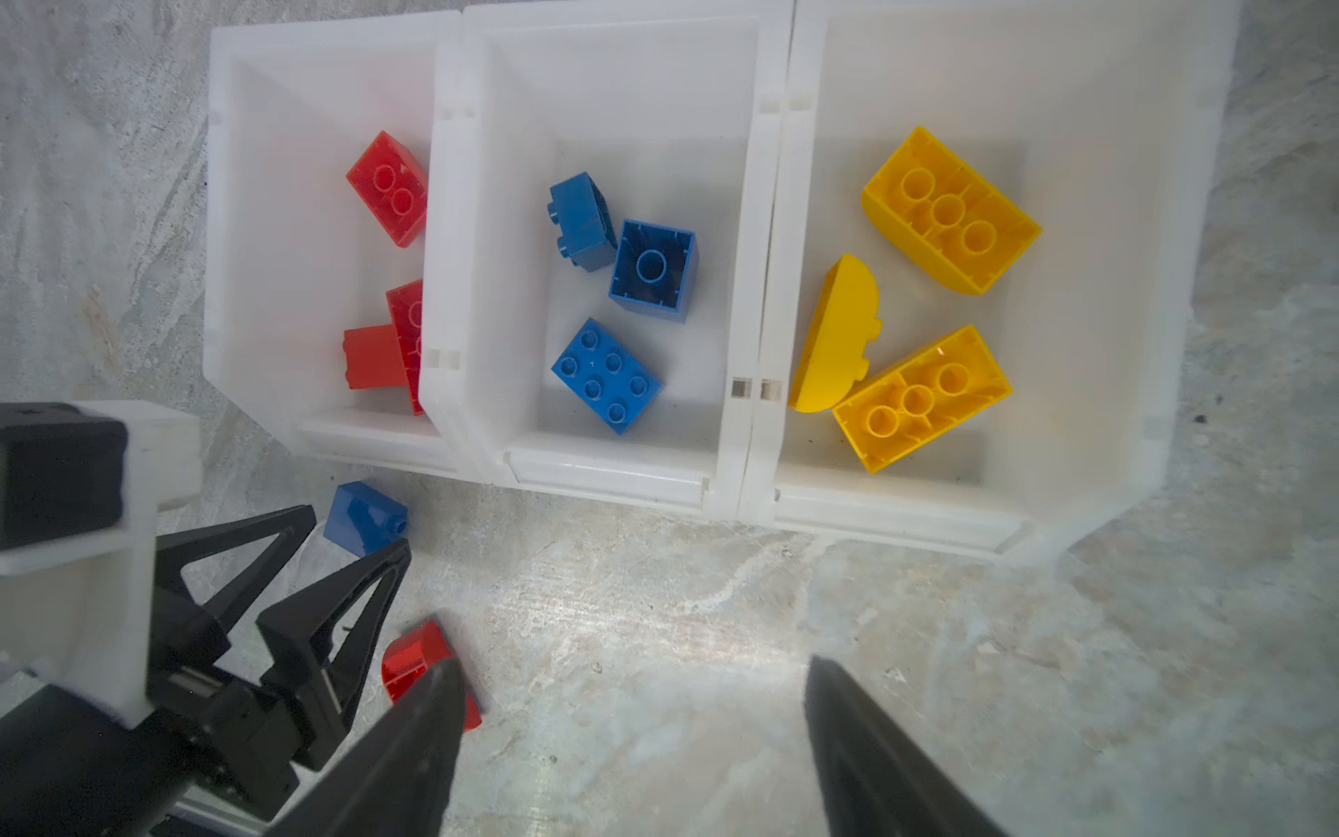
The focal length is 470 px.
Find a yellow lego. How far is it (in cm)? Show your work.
Location: (941, 213)
Edge pixels: (884, 164), (1006, 269)
Apparent size = √((1006 − 884)² + (269 − 164)²) = 161 px
Real size ≈ 6.5 cm
Distance = focal length × real size ÷ apparent size = 470 × 6.5 ÷ 161 = 19.0 cm
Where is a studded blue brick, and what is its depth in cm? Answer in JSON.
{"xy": [365, 524], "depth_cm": 27.0}
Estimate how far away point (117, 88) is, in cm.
31.0
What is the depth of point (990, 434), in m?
0.21
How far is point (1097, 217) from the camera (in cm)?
16.0
